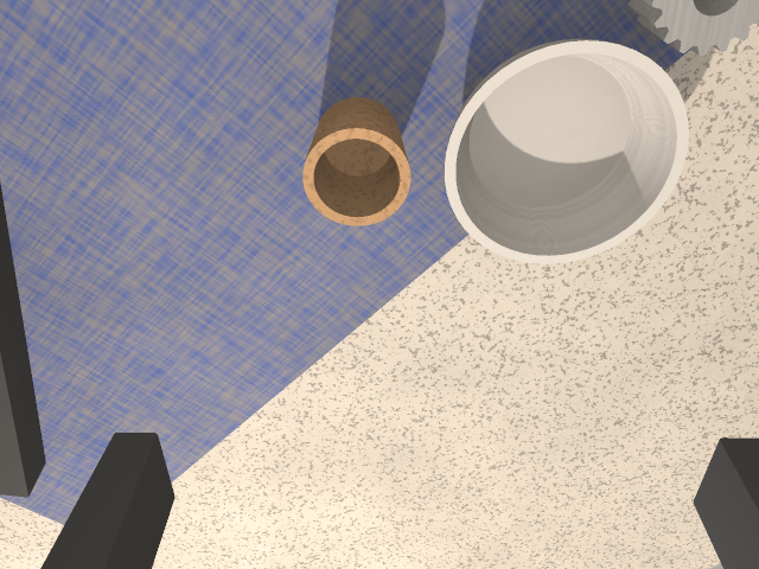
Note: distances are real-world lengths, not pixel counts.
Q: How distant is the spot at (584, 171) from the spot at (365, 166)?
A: 3.1 inches
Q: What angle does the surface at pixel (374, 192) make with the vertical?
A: 4 degrees
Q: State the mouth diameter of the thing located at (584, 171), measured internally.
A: 2.7 inches
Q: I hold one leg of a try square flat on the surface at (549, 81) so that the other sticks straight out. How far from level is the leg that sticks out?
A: 90 degrees
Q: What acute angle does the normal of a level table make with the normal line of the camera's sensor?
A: 36 degrees
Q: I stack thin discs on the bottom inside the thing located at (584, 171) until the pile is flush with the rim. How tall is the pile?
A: 0.9 inches
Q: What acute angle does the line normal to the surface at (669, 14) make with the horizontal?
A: 90 degrees
